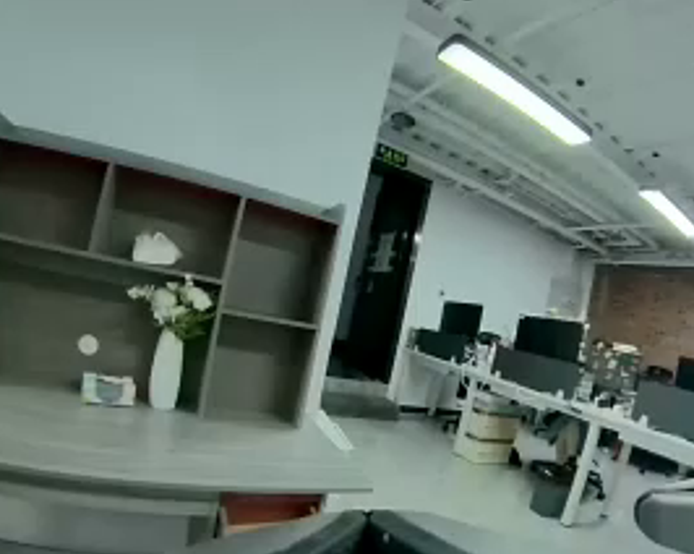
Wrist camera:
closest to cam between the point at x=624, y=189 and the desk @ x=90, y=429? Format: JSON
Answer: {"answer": "desk @ x=90, y=429"}
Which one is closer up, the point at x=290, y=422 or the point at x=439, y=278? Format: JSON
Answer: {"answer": "point at x=290, y=422"}
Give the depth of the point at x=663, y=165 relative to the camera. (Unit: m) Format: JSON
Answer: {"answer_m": 2.95}
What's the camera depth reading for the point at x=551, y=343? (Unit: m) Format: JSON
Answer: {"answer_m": 2.61}
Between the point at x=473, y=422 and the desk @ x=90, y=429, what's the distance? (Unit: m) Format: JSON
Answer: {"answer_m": 3.05}
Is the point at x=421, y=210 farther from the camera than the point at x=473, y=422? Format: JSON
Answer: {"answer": true}
